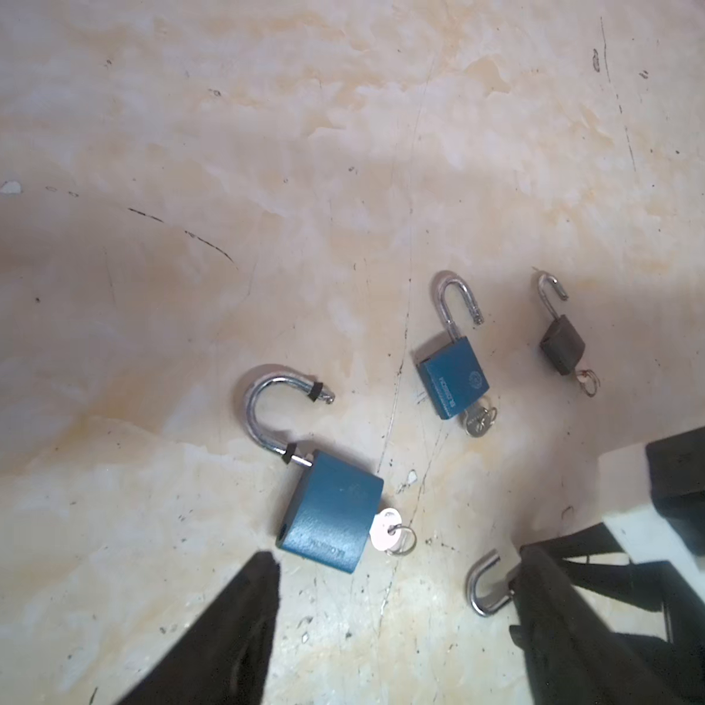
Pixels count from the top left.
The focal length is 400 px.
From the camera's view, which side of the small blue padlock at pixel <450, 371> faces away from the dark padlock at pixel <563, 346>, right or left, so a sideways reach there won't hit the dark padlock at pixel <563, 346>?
left
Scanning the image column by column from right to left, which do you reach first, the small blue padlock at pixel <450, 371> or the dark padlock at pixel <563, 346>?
the dark padlock
